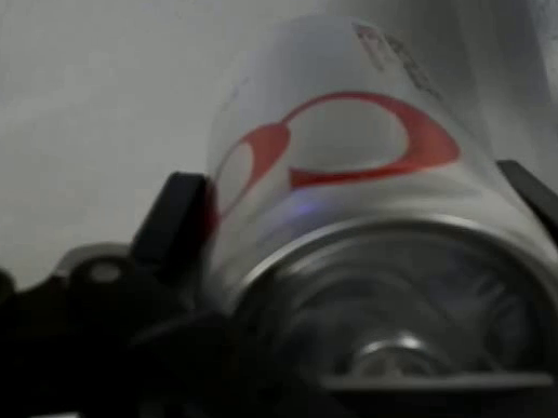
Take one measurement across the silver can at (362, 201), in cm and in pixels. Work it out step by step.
Real size ≈ 5.4 cm
Endpoints: (212, 201), (523, 201)
Size in pixels = 523 - 212 = 311 px
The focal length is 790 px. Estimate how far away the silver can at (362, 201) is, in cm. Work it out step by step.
Depth = focal length · real size / size in pixels = 790 · 5.4 / 311 = 13.7 cm
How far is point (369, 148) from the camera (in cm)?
13.5
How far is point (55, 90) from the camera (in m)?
0.29
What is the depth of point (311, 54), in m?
0.18
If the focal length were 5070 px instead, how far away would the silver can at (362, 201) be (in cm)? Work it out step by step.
Depth = focal length · real size / size in pixels = 5070 · 5.4 / 311 = 88.0 cm
